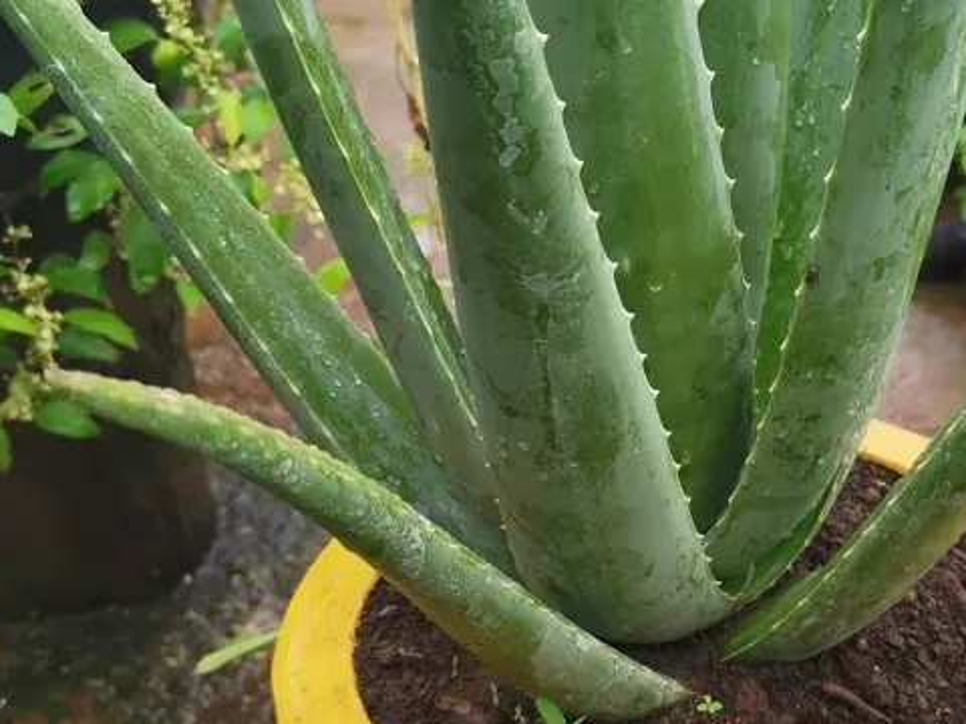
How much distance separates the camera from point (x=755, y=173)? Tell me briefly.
Roughly 84.8 cm from the viewpoint.
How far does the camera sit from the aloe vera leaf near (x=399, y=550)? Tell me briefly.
Estimated at 76.3 cm.
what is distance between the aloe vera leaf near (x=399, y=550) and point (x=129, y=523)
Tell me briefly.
My estimate is 53.4 cm.
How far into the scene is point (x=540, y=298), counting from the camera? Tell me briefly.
It's 75.9 cm away.
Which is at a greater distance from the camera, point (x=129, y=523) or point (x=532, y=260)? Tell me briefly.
Point (x=129, y=523) is the farther one.
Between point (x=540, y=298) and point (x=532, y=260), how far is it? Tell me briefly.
Around 1.7 cm.
